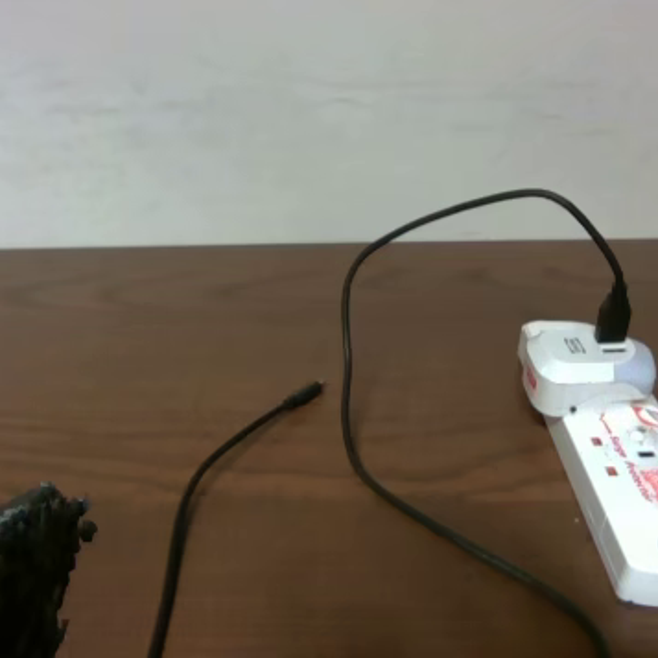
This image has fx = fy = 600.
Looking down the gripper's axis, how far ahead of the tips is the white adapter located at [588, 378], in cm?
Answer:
21.7
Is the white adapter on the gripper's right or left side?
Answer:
right
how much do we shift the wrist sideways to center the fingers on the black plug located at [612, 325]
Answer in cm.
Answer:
right 14.3
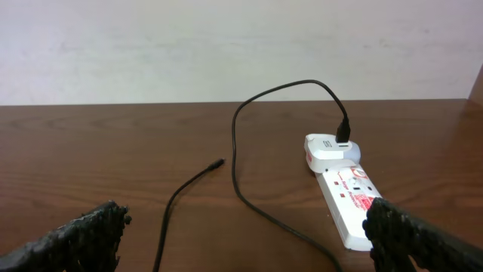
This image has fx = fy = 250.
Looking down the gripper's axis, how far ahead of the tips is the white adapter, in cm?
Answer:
18.0
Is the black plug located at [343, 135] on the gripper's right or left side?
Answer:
right
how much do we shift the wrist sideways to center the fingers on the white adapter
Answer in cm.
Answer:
right 13.9
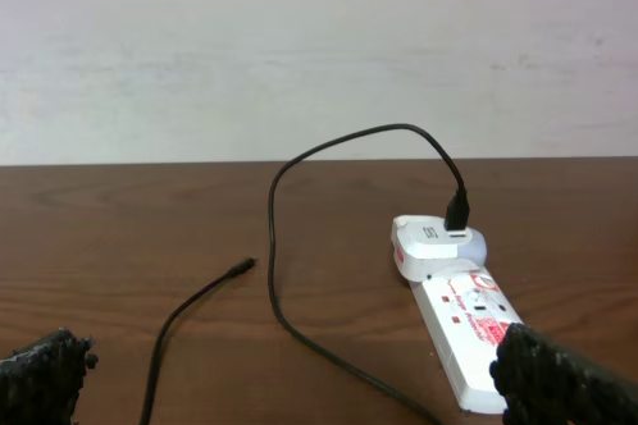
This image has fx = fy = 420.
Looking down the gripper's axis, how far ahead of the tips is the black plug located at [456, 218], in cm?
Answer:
23.8
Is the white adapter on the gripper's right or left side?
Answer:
right
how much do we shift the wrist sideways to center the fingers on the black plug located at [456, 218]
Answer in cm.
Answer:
right 14.3
